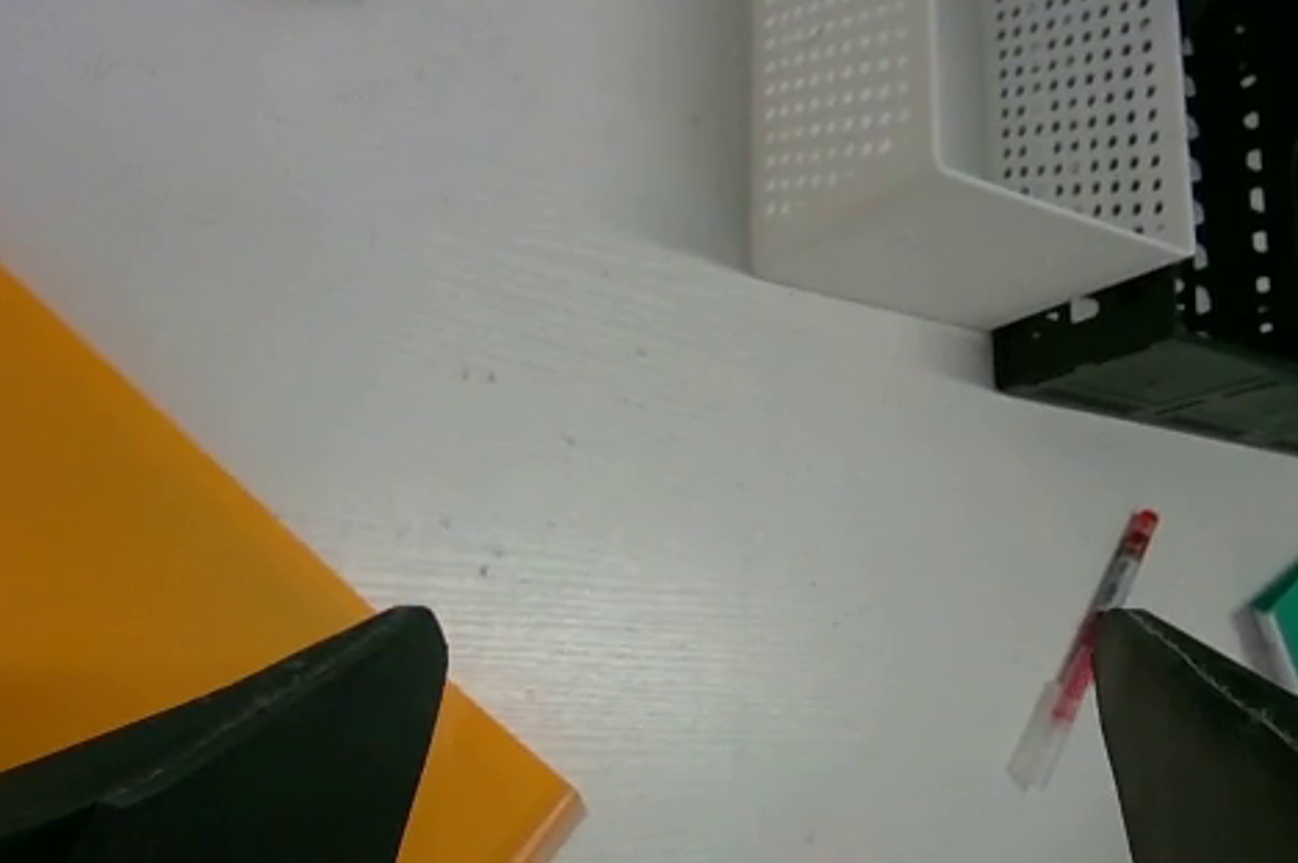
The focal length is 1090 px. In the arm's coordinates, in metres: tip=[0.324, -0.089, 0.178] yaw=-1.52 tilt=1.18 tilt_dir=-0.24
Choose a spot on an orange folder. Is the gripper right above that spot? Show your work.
Orange folder: at (98, 573)
Where the gripper would land: (403, 685)
Offset right in the image ≈ -0.075 m
Offset up in the image ≈ 0.023 m
Image right, in the arm's axes = (cos(yaw), sin(yaw)) = (cos(-1.52), sin(-1.52)) = (0.051, -0.999)
Image up, in the arm's axes = (-sin(yaw), cos(yaw)) = (0.999, 0.051)
Move = offset right × image right + offset up × image up = -0.075 × (0.051, -0.999) + 0.023 × (0.999, 0.051) = (0.019, 0.076) m
Goal = tip + move = (0.324, -0.089) + (0.019, 0.076) = (0.343, -0.013) m
Distance to move = √(0.019² + 0.076²) = 0.078 m
Lined up (within 0.02 m)? 0.078 ≥ 0.02, so no
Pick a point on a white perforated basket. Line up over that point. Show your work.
White perforated basket: at (947, 178)
Where the gripper would land: (403, 685)
Offset right in the image ≈ 0.115 m
Offset up in the image ≈ 0.141 m
Image right, in the arm's axes = (cos(yaw), sin(yaw)) = (cos(-1.52), sin(-1.52)) = (0.051, -0.999)
Image up, in the arm's axes = (-sin(yaw), cos(yaw)) = (0.999, 0.051)
Move = offset right × image right + offset up × image up = 0.115 × (0.051, -0.999) + 0.141 × (0.999, 0.051) = (0.147, -0.108) m
Goal = tip + move = (0.324, -0.089) + (0.147, -0.108) = (0.471, -0.197) m
Distance to move = √(0.147² + (-0.108)²) = 0.182 m
Already lined up (within 0.02 m)? 0.182 ≥ 0.02, so no
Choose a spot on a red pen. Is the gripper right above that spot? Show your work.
Red pen: at (1064, 692)
Where the gripper would land: (403, 685)
Offset right in the image ≈ 0.262 m
Offset up in the image ≈ 0.003 m
Image right, in the arm's axes = (cos(yaw), sin(yaw)) = (cos(-1.52), sin(-1.52)) = (0.051, -0.999)
Image up, in the arm's axes = (-sin(yaw), cos(yaw)) = (0.999, 0.051)
Move = offset right × image right + offset up × image up = 0.262 × (0.051, -0.999) + 0.003 × (0.999, 0.051) = (0.016, -0.262) m
Goal = tip + move = (0.324, -0.089) + (0.016, -0.262) = (0.340, -0.351) m
Distance to move = √(0.016² + (-0.262)²) = 0.262 m
Lined up (within 0.02 m)? 0.262 ≥ 0.02, so no
